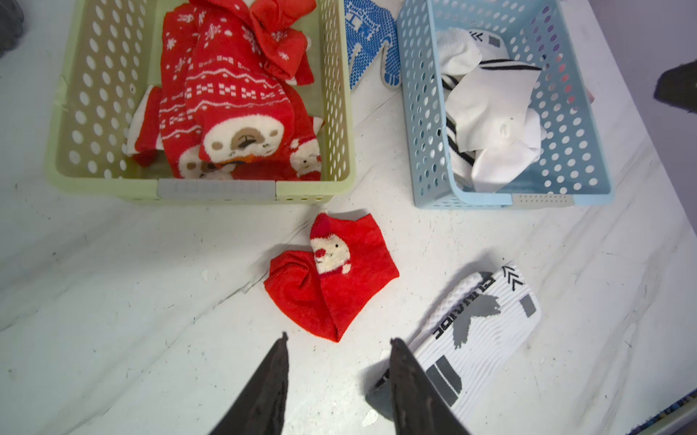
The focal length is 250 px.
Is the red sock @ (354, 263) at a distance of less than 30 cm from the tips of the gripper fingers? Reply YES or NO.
YES

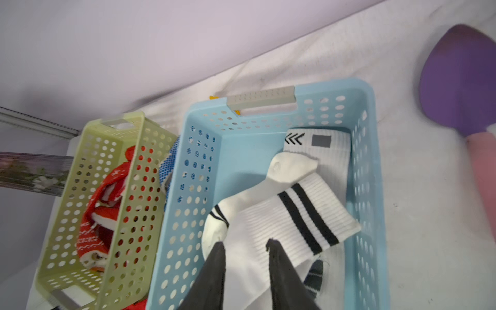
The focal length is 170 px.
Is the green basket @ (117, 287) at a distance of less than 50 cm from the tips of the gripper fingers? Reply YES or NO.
YES

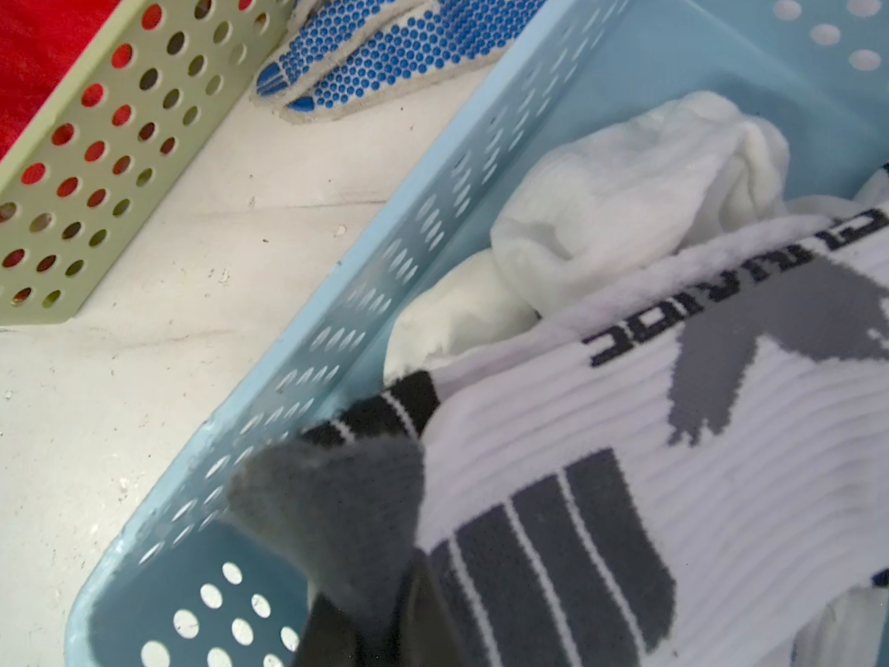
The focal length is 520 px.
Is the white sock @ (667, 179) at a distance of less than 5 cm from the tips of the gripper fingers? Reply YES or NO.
NO

